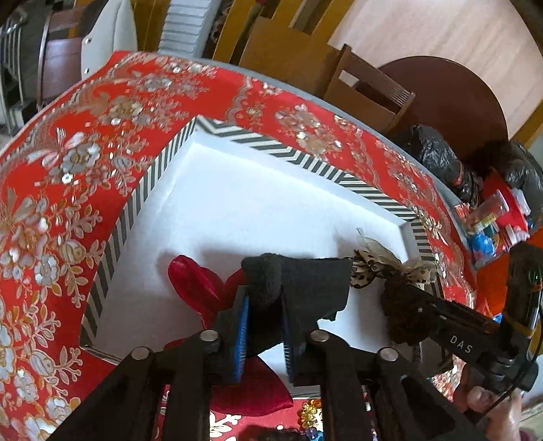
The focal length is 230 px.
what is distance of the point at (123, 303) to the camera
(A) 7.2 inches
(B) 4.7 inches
(B)
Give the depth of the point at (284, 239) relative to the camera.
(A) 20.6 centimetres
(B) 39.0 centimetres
(A)
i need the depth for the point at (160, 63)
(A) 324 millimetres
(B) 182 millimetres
(A)
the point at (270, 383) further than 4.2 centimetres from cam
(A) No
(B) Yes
(B)
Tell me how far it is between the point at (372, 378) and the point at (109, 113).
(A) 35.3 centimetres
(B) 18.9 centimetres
(A)
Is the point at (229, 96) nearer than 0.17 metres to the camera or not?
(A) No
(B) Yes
(A)
